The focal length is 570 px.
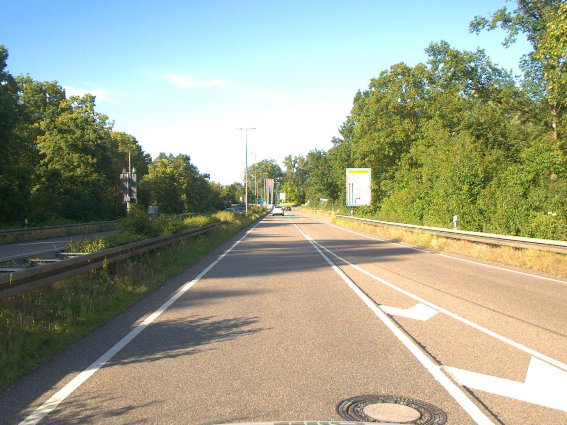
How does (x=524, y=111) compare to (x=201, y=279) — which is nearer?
(x=201, y=279)

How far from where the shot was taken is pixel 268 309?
8.94m

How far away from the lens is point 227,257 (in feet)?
60.5

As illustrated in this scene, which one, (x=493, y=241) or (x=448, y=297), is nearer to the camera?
(x=448, y=297)

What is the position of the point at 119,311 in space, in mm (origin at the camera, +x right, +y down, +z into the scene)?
(-2502, 1443, 8778)

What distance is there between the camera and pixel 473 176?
92.0 feet

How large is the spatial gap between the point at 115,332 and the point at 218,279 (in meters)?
5.41

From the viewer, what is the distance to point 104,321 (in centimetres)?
799

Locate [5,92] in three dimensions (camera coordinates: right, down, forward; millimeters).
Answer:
(-18054, -7449, 37300)

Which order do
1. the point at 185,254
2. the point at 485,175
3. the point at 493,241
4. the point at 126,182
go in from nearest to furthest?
the point at 185,254, the point at 493,241, the point at 485,175, the point at 126,182

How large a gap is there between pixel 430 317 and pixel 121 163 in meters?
58.1

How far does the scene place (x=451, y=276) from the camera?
13.8 m

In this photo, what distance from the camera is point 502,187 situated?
25869 mm

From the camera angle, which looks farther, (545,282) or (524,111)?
(524,111)

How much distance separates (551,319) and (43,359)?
22.7 feet

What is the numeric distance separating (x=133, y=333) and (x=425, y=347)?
3586mm

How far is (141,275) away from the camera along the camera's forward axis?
12.3 meters

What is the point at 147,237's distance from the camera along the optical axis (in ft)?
48.4

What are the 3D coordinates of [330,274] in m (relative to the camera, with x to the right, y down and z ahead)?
(1.13, 1.44, 13.88)

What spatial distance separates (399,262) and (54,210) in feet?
122

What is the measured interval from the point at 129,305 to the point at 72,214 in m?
41.0

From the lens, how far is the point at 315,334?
7297 millimetres

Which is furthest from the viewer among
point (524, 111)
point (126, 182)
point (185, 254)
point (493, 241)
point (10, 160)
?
point (126, 182)
